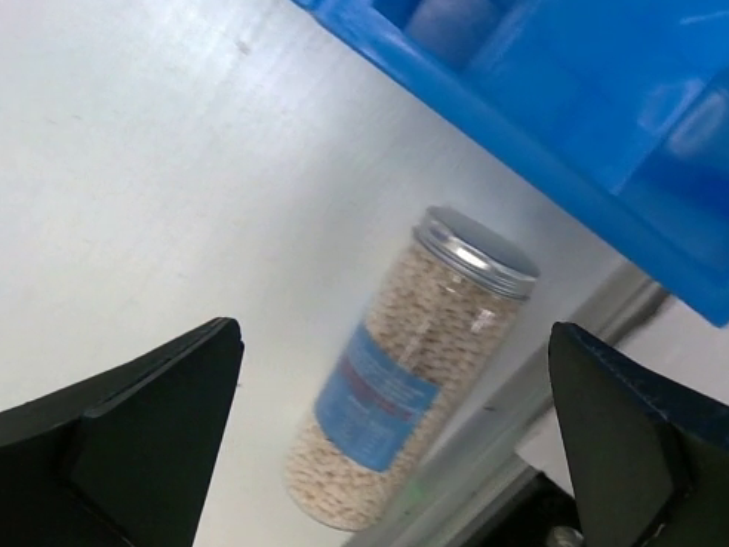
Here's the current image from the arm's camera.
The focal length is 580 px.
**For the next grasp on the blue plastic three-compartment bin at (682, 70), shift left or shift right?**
Right.

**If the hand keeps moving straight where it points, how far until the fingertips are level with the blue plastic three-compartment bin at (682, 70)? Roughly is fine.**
15cm.

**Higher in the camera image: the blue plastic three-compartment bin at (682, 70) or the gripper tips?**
The blue plastic three-compartment bin at (682, 70).

